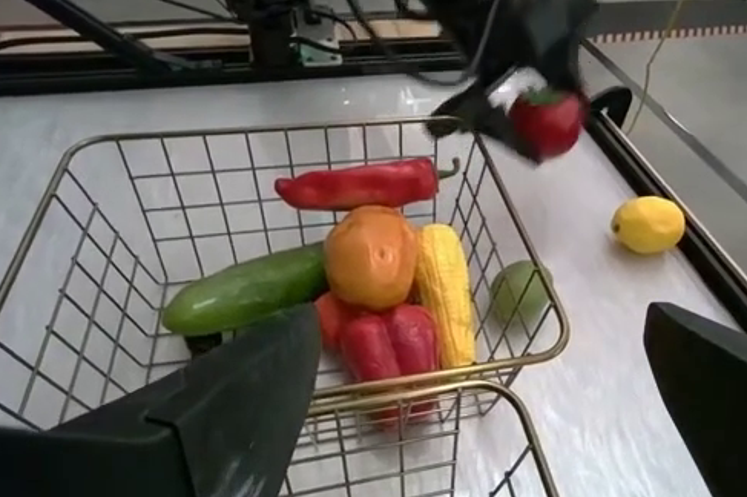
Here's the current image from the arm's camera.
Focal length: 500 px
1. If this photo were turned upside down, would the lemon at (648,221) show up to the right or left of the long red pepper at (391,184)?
Left
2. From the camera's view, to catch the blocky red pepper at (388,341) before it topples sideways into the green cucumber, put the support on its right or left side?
Left
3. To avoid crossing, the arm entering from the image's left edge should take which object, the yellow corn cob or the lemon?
The yellow corn cob
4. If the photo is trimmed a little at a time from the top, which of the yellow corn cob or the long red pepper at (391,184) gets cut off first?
The long red pepper
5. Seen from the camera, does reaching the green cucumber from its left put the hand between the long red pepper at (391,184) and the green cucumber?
No
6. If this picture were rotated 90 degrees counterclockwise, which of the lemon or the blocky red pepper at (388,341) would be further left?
The lemon
